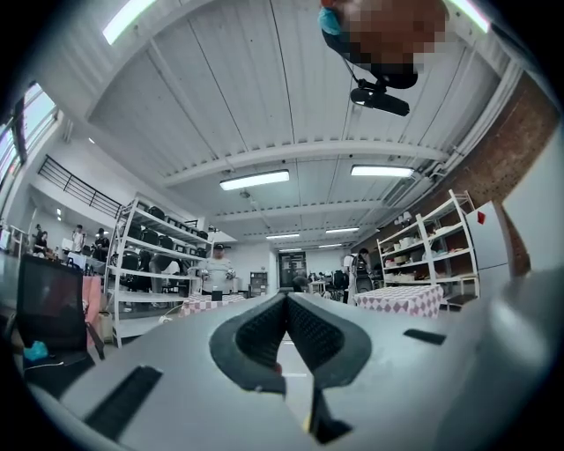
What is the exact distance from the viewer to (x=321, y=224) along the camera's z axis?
16.029 feet

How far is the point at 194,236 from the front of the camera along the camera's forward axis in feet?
8.36

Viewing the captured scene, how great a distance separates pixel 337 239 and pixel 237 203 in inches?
161.21

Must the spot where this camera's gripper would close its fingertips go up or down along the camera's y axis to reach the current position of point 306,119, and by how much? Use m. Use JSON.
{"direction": "up", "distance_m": 1.486}

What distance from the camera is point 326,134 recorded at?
5.498 feet

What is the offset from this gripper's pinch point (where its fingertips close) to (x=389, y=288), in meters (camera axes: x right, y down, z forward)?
(1.393, 0.772, 1.302)

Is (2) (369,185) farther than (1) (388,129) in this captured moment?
Yes

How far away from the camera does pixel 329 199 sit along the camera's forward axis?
3417 millimetres

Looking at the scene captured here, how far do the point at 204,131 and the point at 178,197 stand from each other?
6.516 ft

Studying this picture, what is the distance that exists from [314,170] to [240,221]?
303.5 centimetres

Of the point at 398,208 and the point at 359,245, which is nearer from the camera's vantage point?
the point at 398,208

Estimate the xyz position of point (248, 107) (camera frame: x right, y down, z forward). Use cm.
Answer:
(-44.3, -147.6, 127.3)

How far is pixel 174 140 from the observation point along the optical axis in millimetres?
1501

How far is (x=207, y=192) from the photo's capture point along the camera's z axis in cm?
288.0

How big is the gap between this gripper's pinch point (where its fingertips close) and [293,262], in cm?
587.3

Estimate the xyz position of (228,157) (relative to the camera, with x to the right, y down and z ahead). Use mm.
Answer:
(-924, -1164, 1973)

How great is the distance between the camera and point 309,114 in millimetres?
1397

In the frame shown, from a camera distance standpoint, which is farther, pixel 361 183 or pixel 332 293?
pixel 332 293

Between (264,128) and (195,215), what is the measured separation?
317.3 cm

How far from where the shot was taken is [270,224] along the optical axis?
4.74 metres

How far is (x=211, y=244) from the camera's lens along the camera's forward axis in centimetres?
302.5

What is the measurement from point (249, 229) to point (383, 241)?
186.70 inches

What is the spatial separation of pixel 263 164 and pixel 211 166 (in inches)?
36.25

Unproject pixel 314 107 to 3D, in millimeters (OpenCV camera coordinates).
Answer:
(372, -1496, 1300)

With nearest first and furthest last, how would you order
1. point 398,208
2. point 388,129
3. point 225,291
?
point 388,129 < point 225,291 < point 398,208

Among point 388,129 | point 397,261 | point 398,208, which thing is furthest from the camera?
point 398,208

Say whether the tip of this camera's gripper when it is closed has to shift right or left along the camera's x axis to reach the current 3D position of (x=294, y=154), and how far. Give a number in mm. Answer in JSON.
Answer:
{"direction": "right", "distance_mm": 150}
